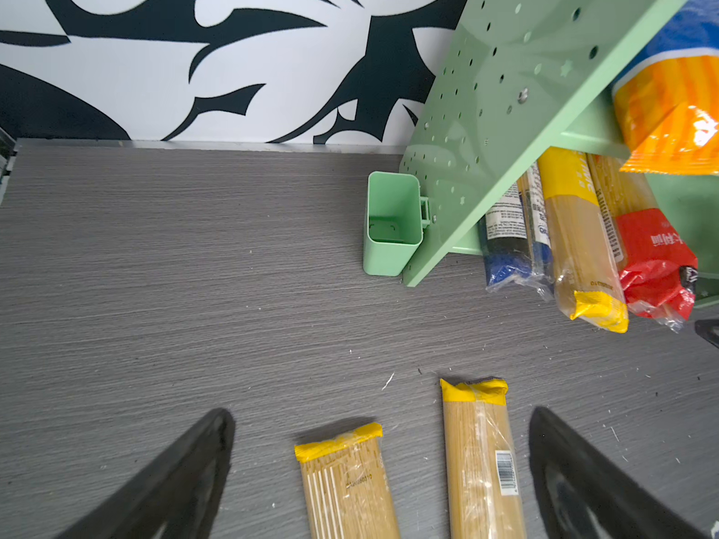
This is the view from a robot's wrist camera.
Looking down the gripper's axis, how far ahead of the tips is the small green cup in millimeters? Around 343 mm.
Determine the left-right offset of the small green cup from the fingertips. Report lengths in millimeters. Right 34 mm.
